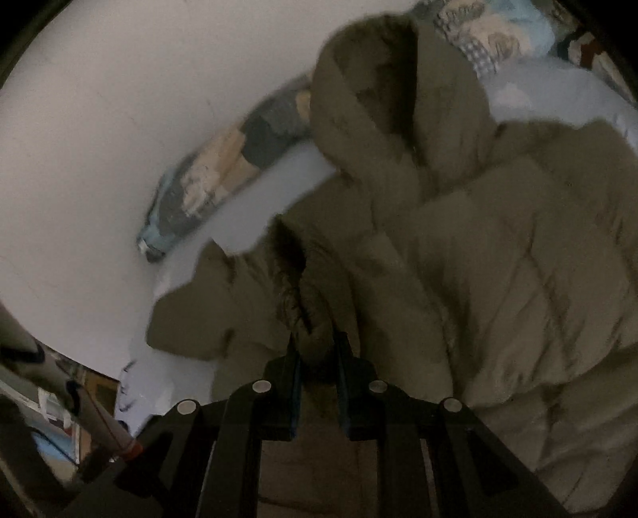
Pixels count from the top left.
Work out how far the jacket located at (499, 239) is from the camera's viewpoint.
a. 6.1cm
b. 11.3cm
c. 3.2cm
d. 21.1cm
b
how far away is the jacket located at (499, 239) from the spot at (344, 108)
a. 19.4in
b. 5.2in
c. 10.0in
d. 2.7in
c
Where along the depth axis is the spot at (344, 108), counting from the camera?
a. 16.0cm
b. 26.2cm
b
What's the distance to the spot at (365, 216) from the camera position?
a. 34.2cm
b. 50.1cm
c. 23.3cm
c
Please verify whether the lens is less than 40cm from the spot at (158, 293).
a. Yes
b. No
b
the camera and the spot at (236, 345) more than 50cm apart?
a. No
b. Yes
a
